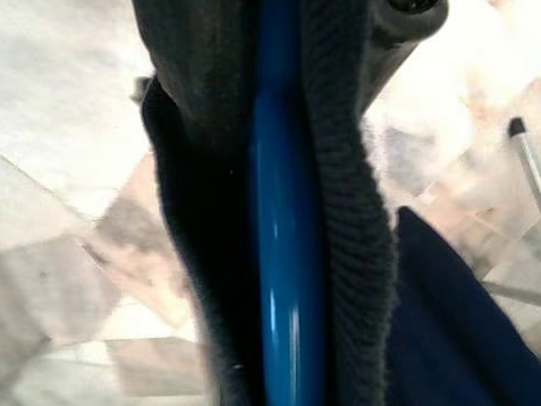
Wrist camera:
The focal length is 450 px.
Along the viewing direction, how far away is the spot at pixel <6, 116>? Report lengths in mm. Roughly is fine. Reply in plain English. The camera is separated from the spot at pixel <6, 116> by 707 mm.
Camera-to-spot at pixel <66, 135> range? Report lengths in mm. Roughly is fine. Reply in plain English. In this image, the depth of the spot at pixel <66, 135> is roughly 752 mm.
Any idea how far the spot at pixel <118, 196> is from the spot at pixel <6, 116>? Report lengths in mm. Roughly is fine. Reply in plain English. The spot at pixel <118, 196> and the spot at pixel <6, 116> are 232 mm apart.
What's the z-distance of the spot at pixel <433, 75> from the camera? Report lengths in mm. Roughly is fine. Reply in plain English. The depth of the spot at pixel <433, 75> is 817 mm.
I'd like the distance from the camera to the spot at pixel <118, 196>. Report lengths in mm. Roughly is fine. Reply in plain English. Relative to the camera, the spot at pixel <118, 196> sits at a depth of 843 mm.
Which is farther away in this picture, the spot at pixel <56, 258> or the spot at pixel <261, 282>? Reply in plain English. Between the spot at pixel <56, 258> and the spot at pixel <261, 282>, the one lying at greater depth is the spot at pixel <56, 258>.
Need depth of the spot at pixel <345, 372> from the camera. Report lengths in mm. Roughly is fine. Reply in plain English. The camera sees the spot at pixel <345, 372> at a depth of 68 mm.
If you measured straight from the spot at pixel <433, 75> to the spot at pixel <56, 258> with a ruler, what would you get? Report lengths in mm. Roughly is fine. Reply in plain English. The spot at pixel <433, 75> and the spot at pixel <56, 258> sit about 800 mm from each other.
